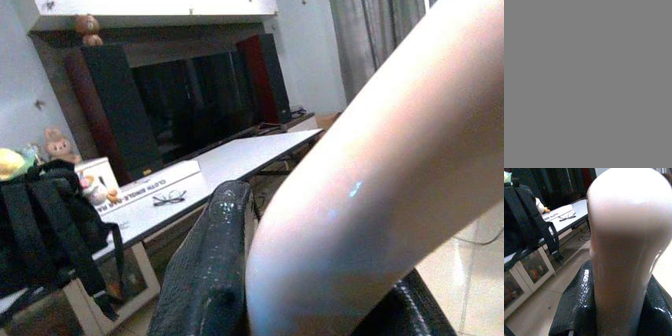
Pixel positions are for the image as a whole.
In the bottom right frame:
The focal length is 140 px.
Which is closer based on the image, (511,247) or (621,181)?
(621,181)

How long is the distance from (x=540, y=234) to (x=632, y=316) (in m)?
0.626

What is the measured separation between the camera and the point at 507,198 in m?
0.531

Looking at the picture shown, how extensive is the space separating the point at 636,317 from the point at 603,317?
13 mm

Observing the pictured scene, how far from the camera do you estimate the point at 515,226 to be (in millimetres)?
595

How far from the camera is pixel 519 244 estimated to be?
0.634 metres

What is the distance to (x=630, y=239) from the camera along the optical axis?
0.182ft

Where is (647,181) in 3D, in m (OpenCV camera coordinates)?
(0.025, -0.029, 0.057)

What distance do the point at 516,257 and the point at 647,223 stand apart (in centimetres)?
66.1

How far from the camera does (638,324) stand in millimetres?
59

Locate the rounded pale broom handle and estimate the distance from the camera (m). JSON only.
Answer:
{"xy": [630, 237], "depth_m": 0.055}

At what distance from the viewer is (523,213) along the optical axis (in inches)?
21.95

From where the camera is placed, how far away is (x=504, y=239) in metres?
0.616

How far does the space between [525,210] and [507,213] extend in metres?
0.063

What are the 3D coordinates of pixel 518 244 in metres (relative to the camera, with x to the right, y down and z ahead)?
(-0.294, -0.033, 0.632)
